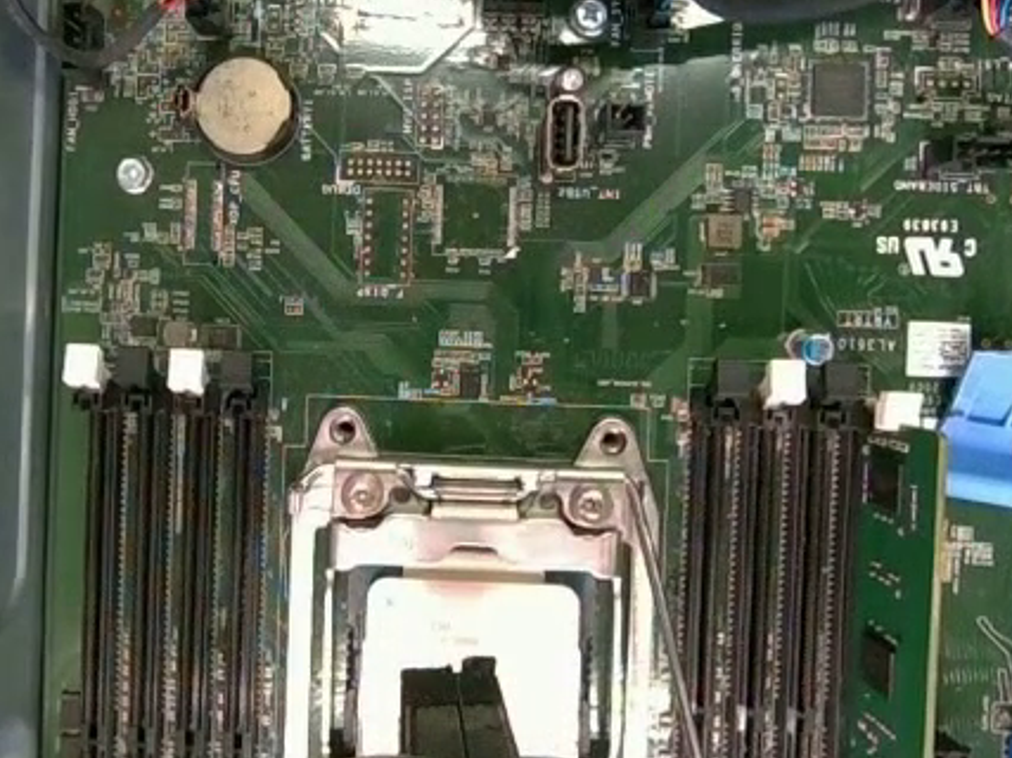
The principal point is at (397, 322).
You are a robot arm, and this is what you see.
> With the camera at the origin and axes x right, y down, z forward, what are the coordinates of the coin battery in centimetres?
(-3.1, -4.4, 19.2)
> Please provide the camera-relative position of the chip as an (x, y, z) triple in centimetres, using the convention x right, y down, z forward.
(1.3, 5.9, 18.8)
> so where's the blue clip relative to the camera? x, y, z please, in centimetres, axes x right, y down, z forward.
(11.8, 2.2, 18.8)
